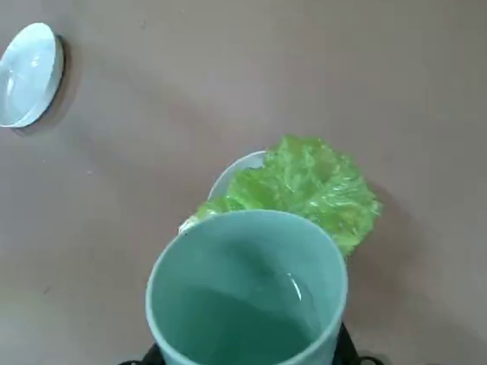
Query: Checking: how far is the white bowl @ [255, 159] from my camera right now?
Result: Approx. 291 mm.
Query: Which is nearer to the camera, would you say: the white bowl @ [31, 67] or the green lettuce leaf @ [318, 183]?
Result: The green lettuce leaf.
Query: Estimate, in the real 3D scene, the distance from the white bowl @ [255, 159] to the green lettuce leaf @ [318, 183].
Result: Approx. 69 mm.
